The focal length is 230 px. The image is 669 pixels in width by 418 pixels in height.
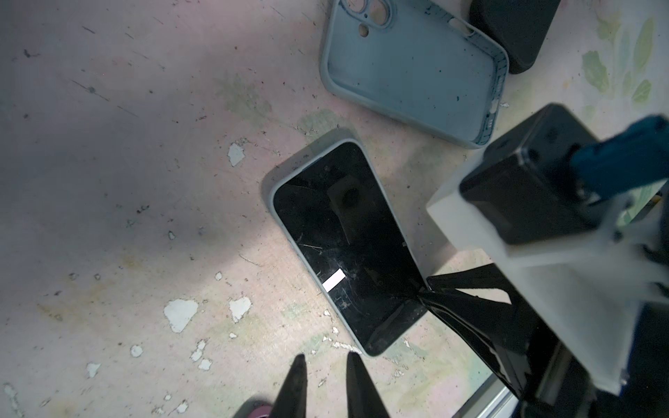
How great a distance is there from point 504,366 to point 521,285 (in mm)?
59

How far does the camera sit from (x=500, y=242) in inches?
3.26

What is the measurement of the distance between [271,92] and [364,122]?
6.7 cm

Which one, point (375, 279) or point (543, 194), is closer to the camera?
point (543, 194)

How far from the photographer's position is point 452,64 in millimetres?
183

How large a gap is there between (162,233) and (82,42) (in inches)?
3.79

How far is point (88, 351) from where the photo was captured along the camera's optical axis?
5.34 inches

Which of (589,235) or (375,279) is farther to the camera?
(375,279)

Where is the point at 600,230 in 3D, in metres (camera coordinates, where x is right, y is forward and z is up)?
(0.081, 0.069, 0.000)

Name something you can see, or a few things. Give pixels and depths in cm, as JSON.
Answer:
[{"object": "blue-grey case", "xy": [408, 72], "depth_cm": 17.3}, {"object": "black case", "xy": [514, 32], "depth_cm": 18.6}, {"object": "table", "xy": [108, 181], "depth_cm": 12.9}]

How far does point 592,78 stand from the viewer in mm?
236

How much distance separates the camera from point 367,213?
17.1cm

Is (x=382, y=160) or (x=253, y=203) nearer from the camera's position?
(x=253, y=203)

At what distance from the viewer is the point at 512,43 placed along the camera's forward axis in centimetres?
18.7

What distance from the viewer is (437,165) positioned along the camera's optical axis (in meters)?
0.193

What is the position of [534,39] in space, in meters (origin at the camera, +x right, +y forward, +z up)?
(0.172, 0.193, 0.145)

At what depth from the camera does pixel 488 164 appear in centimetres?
8.2

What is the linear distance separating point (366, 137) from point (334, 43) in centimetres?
6.0
